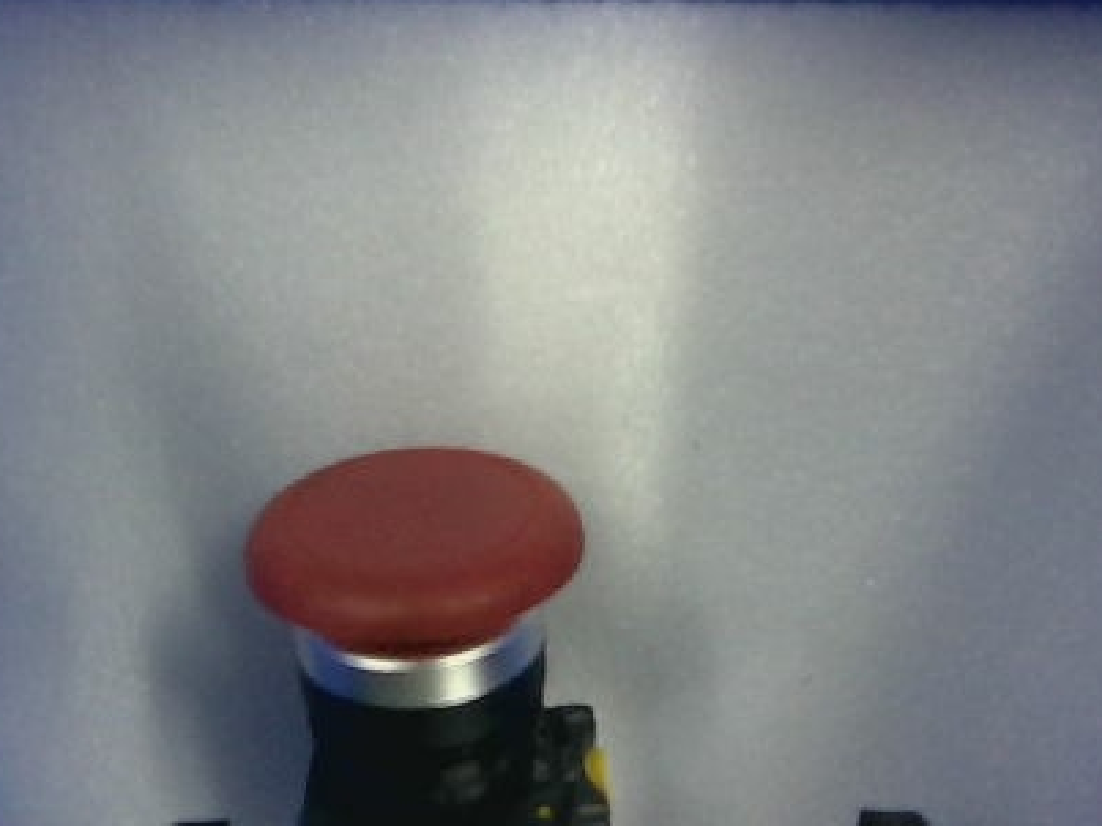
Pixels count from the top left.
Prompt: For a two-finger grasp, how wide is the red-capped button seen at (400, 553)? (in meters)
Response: 0.039m

